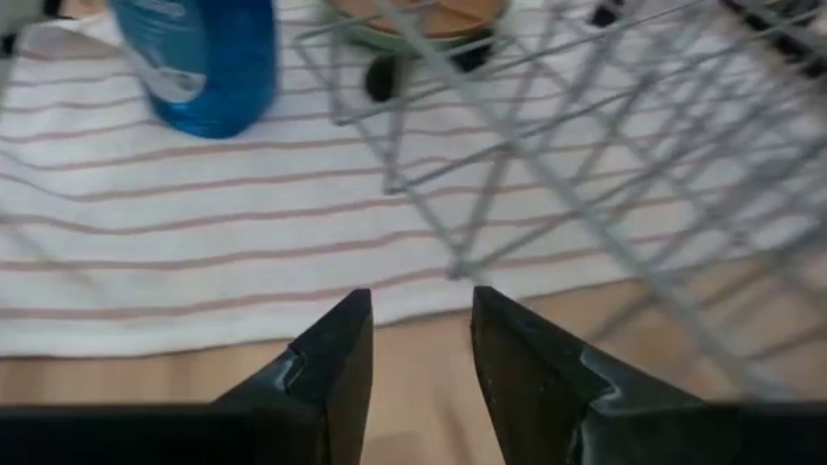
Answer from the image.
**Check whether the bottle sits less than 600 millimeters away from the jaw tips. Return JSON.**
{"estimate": true}

